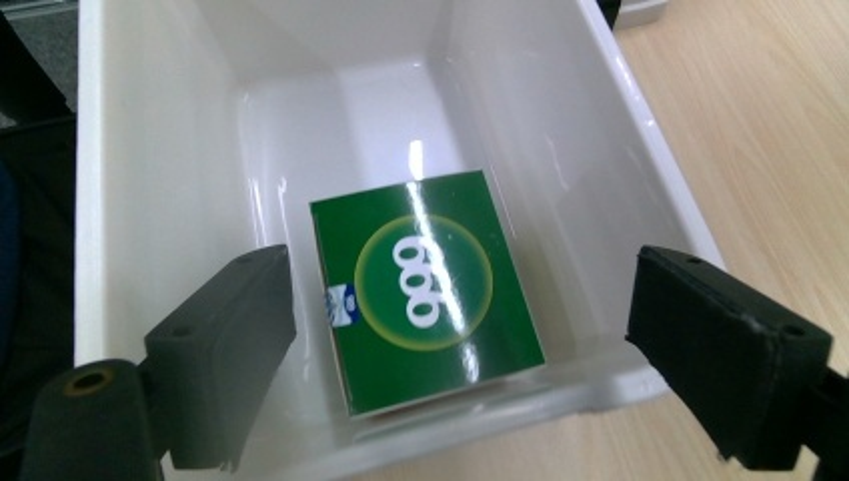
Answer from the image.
What's the minimum gripper opening that fits around the green box @ (435, 335) (cm)?
7.3 cm
What distance is the green box @ (435, 335) from the camera at (cm)?
16.3 cm
